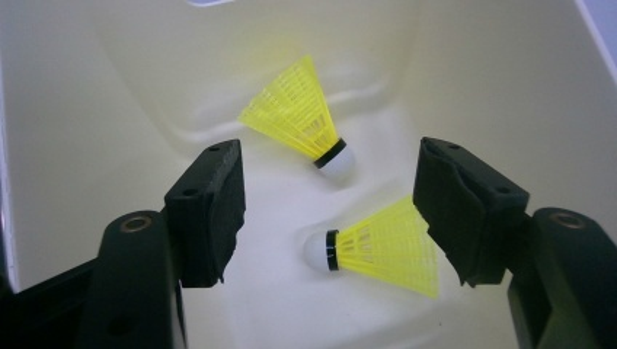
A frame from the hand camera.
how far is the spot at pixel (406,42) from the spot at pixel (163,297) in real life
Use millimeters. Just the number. 202
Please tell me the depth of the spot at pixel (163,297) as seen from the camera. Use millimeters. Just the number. 53
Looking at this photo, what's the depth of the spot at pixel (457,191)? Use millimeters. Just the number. 85
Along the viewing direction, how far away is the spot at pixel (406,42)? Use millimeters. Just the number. 201
